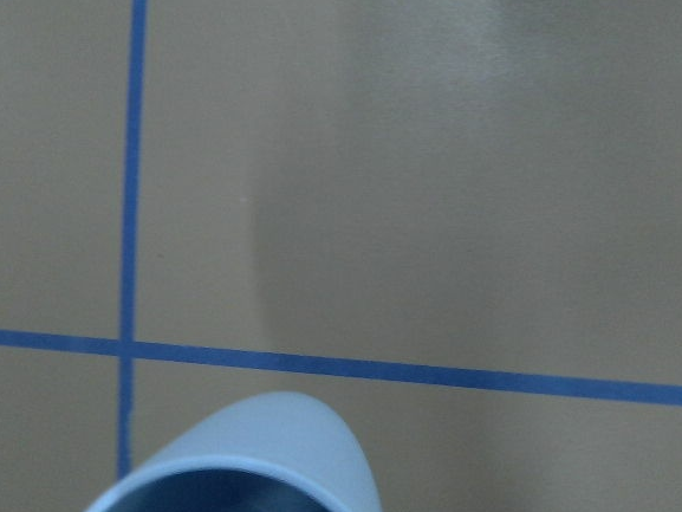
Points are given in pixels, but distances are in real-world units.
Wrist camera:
How far is the spot at (332, 402) away from the spot at (14, 369)? -> Approx. 22.3 cm.
The spot at (449, 427) is less than 48 cm from camera, true? Answer yes or no. -> Yes.
What's the distance to the spot at (332, 402) from the camera position? -> Approx. 31.8 cm.
What's the distance between the spot at (514, 109) and the spot at (199, 407)? -> Approx. 25.5 cm.
If I'm looking through this camera, how far away is the spot at (514, 109)? -> Approx. 29.4 cm.
Check whether the distance from the camera to the spot at (564, 208) is below 60 cm. Answer yes or no. -> Yes.
For the spot at (199, 407) and the spot at (649, 33), whose distance to the camera is larger? -> The spot at (199, 407).
